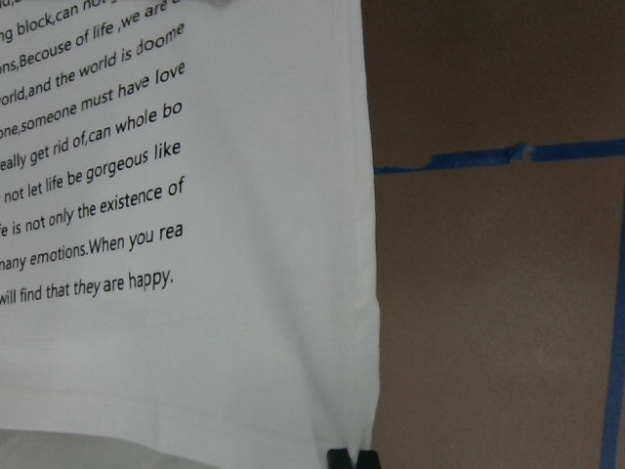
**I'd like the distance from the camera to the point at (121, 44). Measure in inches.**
8.6 inches

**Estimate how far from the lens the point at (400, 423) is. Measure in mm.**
347 millimeters

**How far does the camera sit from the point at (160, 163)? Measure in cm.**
21.1 centimeters

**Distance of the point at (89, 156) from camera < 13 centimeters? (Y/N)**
N

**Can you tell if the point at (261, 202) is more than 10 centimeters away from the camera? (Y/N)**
Y

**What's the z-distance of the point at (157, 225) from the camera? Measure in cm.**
21.0 centimeters

